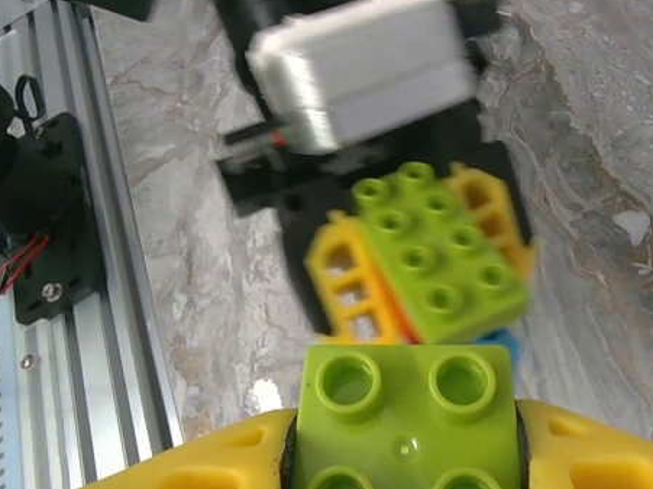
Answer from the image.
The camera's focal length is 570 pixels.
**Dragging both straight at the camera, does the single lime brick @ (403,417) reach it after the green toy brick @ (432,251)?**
no

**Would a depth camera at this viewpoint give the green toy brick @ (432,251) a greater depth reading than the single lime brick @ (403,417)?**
yes

